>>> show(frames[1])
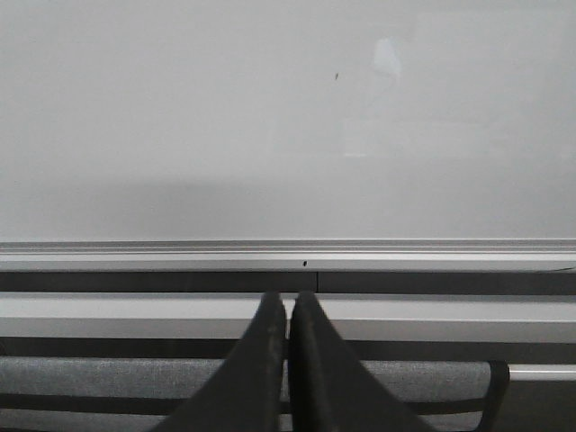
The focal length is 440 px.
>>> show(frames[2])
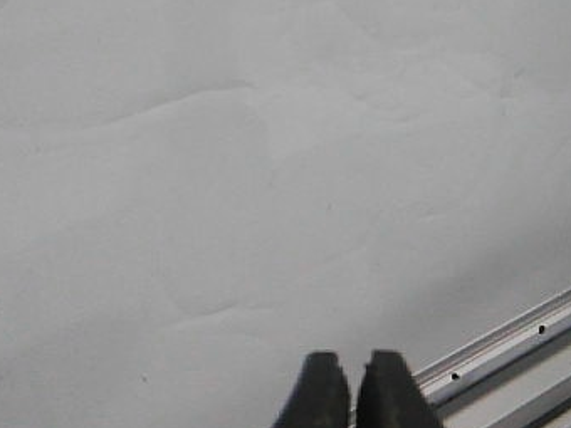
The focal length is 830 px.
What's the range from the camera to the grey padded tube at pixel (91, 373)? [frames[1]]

Roughly 29.7 centimetres.

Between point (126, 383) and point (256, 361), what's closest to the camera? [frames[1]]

Point (256, 361), I think.

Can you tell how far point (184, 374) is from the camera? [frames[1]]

About 29.1 centimetres.

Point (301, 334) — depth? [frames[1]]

9.1 centimetres, roughly.

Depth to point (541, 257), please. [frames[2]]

Point (541, 257) sits about 31.0 centimetres away.

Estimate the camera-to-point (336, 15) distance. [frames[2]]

I'd estimate 19.3 centimetres.

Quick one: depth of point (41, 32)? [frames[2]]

Around 16.0 centimetres.

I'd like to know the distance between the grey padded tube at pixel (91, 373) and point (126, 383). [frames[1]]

I get 2.4 centimetres.

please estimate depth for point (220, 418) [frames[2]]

Around 24.5 centimetres.

